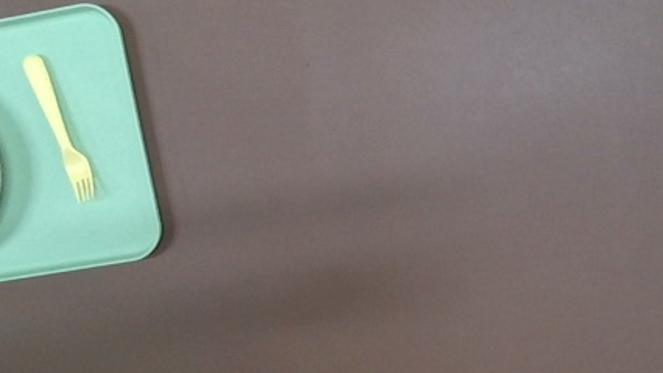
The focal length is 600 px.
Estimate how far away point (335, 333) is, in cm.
62.5
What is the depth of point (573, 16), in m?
0.576
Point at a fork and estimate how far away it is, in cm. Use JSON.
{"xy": [58, 126], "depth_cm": 61.6}
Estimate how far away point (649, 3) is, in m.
0.570
